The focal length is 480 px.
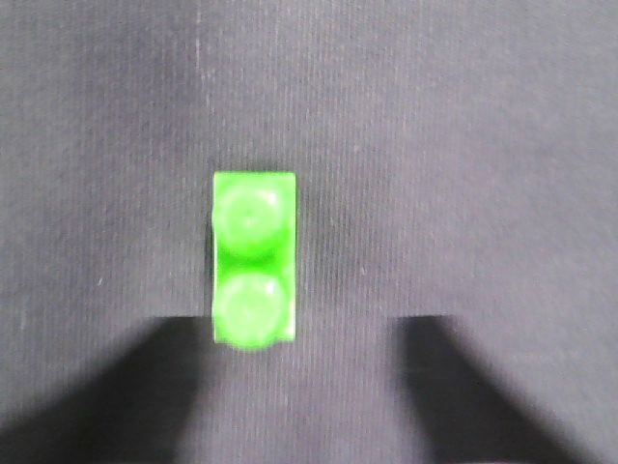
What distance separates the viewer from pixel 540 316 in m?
0.214

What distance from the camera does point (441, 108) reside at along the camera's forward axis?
0.207 meters

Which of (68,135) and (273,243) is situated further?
(68,135)

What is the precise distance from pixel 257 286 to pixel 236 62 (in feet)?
0.326

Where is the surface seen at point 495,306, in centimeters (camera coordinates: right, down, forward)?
(8.9, 4.3, 21.5)

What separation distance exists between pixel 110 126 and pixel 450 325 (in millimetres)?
170

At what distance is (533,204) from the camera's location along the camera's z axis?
210 mm

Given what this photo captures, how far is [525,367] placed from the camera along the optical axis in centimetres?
21.6

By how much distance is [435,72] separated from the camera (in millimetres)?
206

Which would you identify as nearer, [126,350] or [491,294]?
[126,350]

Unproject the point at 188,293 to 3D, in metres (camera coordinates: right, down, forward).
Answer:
(-0.049, 0.037, 0.218)

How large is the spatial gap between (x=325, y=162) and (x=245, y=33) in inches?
2.57

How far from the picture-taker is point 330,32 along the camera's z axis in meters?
0.206

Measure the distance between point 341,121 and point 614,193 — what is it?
120 mm

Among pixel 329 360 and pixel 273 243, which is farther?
pixel 329 360

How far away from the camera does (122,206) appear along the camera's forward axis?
0.214 meters

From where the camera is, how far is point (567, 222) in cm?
21.0

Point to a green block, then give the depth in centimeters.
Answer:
[254,260], 18.1 centimeters

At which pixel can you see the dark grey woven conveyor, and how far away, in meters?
(483,144), 0.208 meters
